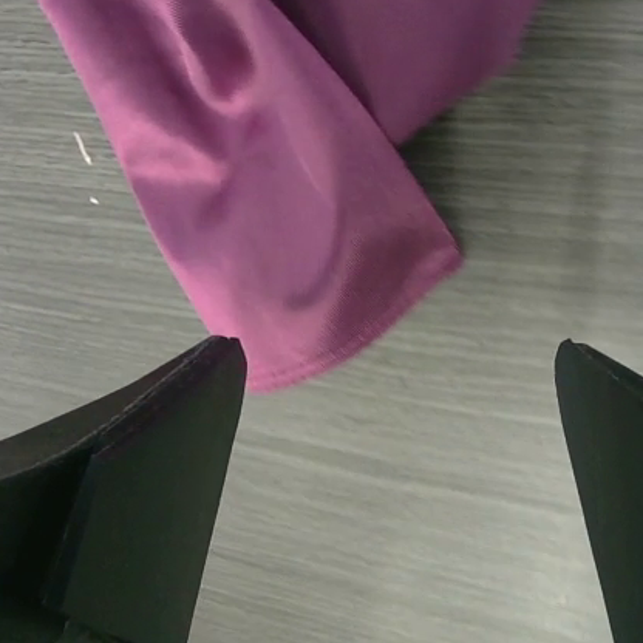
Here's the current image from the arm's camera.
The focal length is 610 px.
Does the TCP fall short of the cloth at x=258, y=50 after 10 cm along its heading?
no
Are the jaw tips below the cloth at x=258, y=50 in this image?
yes
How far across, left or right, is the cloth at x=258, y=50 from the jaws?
3.1 cm left
